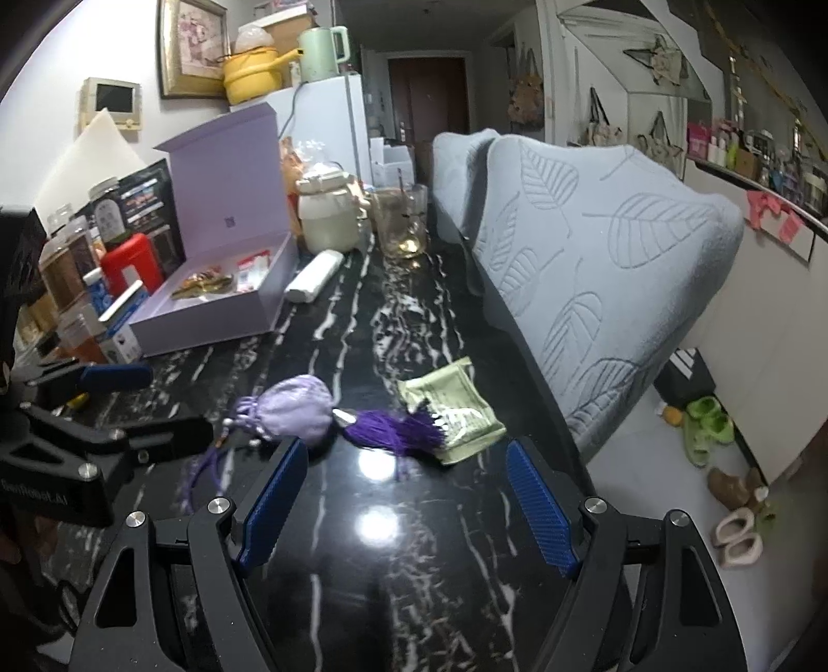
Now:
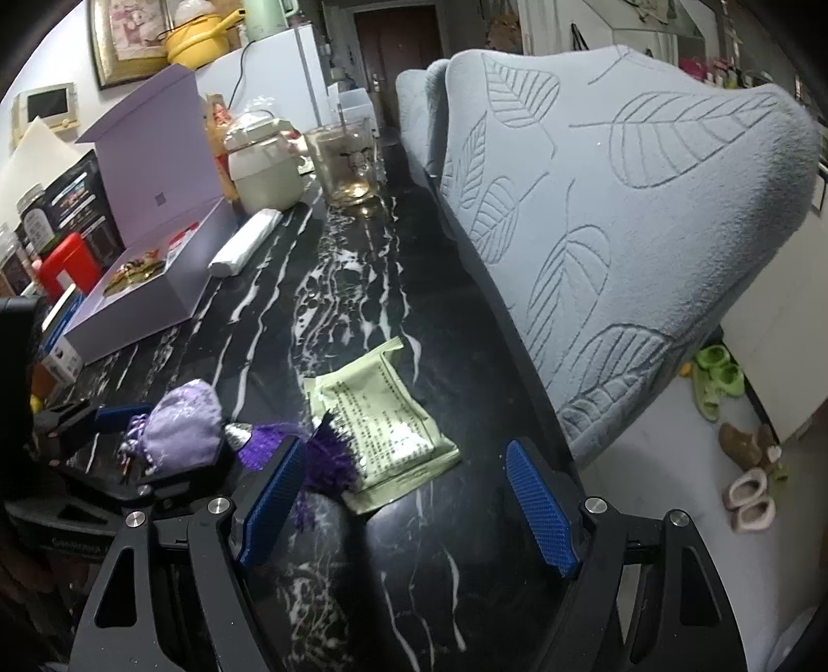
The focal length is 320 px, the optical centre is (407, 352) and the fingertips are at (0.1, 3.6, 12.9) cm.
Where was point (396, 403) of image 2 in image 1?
[467, 398]
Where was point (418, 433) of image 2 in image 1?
[482, 415]
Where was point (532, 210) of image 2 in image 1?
[549, 277]
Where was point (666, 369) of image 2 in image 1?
[636, 386]
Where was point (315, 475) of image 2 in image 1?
[414, 439]
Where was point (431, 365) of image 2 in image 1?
[482, 380]
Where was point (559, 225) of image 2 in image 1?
[568, 290]
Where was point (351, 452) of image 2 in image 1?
[440, 424]
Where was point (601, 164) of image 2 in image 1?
[602, 248]
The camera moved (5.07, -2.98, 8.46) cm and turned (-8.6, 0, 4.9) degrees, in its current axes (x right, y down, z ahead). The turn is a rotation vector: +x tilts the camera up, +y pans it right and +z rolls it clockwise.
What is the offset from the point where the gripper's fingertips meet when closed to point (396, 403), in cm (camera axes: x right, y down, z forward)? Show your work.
Match in image 1: (467, 398)
Lens distortion: small
With the camera's turn undone = (467, 398) rotated by (8.6, 0, -4.9) degrees = (468, 344)
Parallax in x = 468 - 396 = 72 px
Pixels from centre = 468 - 407 = 61 px
Depth = (focal length * move right - pixels from centre * move ahead) / parallax = (320 * 5.07 - 61 * 8.46) / 72 = (1622.4 - 516.06) / 72 = 1106.34 / 72 = 15.4 cm
Right of the camera = (x - centre x) * depth / focal length = (396 - 407) * 15.4 / 320 = -0.5 cm
Down from the camera = (y - centre y) * depth / focal length = (403 - 352) * 15.4 / 320 = 2.5 cm
From the fingertips = (right, down, depth) - fingertips = (-0.5, 2.5, 15.4) - (0.1, 3.6, 12.9) = (-0.6, -1.1, 2.5) cm
Is that point where the fingertips would close? no
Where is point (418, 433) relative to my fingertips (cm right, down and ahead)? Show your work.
Match in image 1: (482, 415)
Lens distortion: small
With the camera's turn undone = (482, 415) rotated by (8.6, 0, -4.9) degrees = (484, 360)
Parallax in y = 360 - 433 = -73 px
Pixels from centre = 360 - 352 = 8 px
Depth = (focal length * move down - pixels from centre * move ahead) / parallax = (320 * (-2.98) - 8 * 8.46) / (-73) = (-953.6 - 67.68) / (-73) = -1021.28 / (-73) = 14.0 cm
Right of the camera = (x - centre x) * depth / focal length = (418 - 407) * 14.0 / 320 = 0.5 cm
Down from the camera = (y - centre y) * depth / focal length = (433 - 352) * 14.0 / 320 = 3.5 cm
From the fingertips = (right, down, depth) - fingertips = (0.5, 3.5, 14.0) - (0.1, 3.6, 12.9) = (0.4, -0.1, 1.1) cm
Is that point where the fingertips would close? maybe
